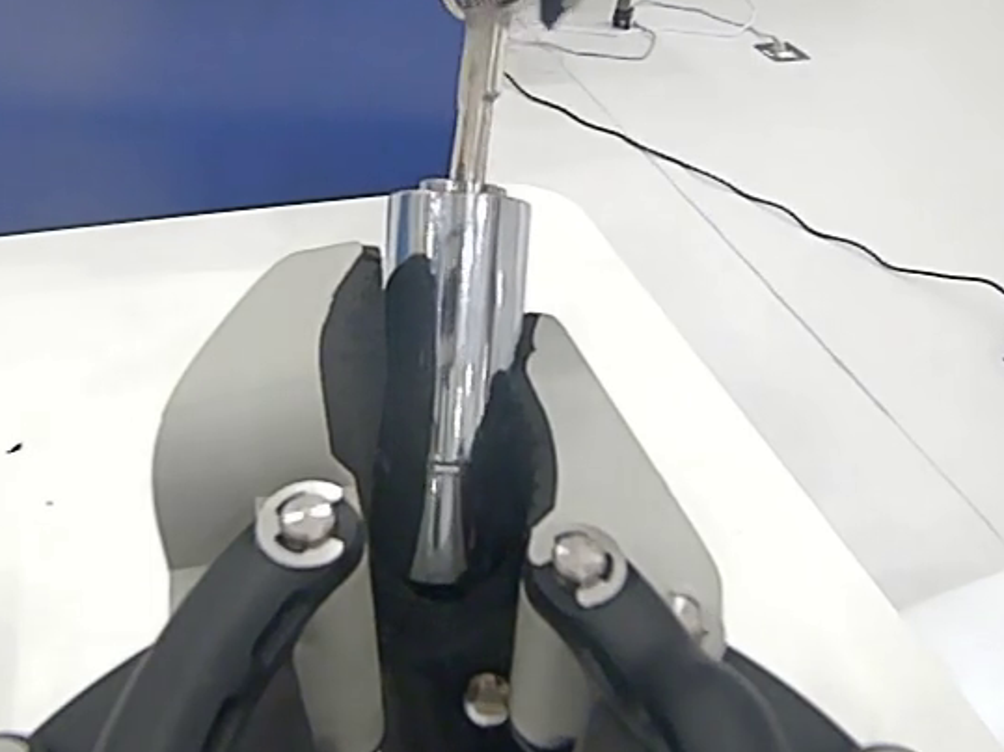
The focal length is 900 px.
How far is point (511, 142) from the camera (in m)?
2.031
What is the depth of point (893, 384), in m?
1.427
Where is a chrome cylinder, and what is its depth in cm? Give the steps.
Position in the image: (468, 233)
Opposite edges: (440, 584), (459, 182)
Size in pixels = √((459 - 440)² + (584 - 182)²) = 402 px
Actual size ≈ 5.1 cm
Depth = focal length × actual size / size in pixels = 900 × 5.1 / 402 = 11.4 cm
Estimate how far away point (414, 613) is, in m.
0.108
